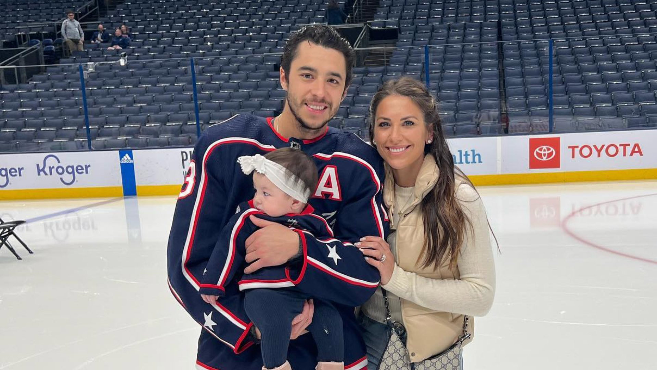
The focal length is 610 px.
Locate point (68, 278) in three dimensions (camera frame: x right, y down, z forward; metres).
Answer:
(-2.19, 0.78, 5.14)

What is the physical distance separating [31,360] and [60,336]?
0.36 metres

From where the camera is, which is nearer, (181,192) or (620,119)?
(181,192)

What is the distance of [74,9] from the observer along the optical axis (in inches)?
629

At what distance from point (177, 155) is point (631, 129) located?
6483mm

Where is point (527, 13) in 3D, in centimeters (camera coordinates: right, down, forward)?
(409, -352, 1255)

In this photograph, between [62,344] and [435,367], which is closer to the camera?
[435,367]

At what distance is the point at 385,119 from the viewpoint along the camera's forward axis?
5.18 feet

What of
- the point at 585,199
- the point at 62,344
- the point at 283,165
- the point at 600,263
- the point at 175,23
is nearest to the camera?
the point at 283,165

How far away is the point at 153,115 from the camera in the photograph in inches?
376

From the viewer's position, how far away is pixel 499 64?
8852mm

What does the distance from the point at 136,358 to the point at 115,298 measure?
124cm

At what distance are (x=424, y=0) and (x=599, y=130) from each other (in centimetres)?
653

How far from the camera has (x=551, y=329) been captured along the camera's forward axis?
3537 mm

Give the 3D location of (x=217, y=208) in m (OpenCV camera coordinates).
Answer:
(-0.26, 0.06, 1.46)

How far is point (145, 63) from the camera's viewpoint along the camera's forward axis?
9664 millimetres

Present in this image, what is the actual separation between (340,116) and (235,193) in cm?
725

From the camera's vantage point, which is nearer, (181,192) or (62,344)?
(181,192)

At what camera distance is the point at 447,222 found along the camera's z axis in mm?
1480

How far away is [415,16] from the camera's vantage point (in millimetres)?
12977

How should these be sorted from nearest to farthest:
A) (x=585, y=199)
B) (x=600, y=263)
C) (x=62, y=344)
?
(x=62, y=344), (x=600, y=263), (x=585, y=199)

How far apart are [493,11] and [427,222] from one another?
12.3m

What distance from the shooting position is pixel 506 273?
4613 millimetres
